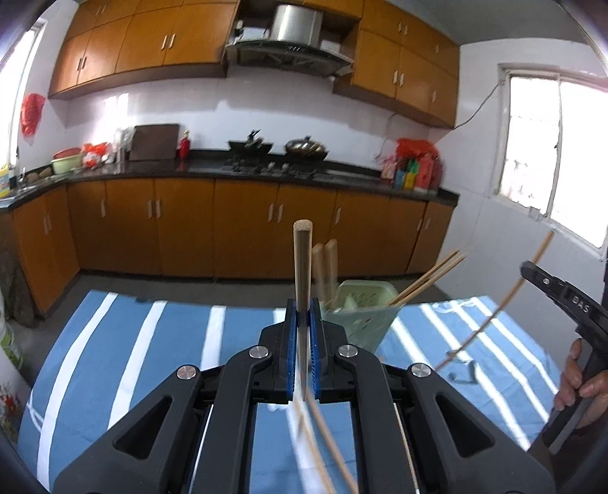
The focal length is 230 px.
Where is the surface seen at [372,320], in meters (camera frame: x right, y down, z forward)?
(0.100, 0.106, 0.317)

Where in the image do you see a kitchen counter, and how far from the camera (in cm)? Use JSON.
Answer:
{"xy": [258, 176], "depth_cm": 128.5}

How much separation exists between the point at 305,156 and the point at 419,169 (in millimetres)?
1041

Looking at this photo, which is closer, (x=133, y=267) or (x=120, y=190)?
(x=120, y=190)

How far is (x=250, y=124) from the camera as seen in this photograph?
5.321 ft

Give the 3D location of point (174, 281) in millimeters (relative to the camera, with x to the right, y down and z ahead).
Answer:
(-889, 243, 1446)

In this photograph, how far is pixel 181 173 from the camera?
115.7cm

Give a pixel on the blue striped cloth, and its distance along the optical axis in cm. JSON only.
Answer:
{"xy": [152, 342], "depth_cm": 32.3}

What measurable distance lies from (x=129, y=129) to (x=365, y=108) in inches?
78.30

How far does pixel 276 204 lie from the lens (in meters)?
1.383

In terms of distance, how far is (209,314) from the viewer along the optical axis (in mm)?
426

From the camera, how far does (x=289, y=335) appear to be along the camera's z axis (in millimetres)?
91

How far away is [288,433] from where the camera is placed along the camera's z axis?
9.42 inches

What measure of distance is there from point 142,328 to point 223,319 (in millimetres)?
166

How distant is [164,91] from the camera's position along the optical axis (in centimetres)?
130.4

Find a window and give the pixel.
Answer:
[551, 152]

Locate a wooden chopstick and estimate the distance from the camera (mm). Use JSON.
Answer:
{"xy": [302, 262], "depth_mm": 99}

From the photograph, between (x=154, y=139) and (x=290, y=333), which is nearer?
(x=290, y=333)

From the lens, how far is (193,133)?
5.025ft

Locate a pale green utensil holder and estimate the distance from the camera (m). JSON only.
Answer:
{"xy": [361, 317], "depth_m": 0.308}

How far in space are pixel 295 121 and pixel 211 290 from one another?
1.424 metres

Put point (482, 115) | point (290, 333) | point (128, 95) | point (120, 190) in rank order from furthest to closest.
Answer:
point (482, 115) > point (128, 95) > point (120, 190) > point (290, 333)
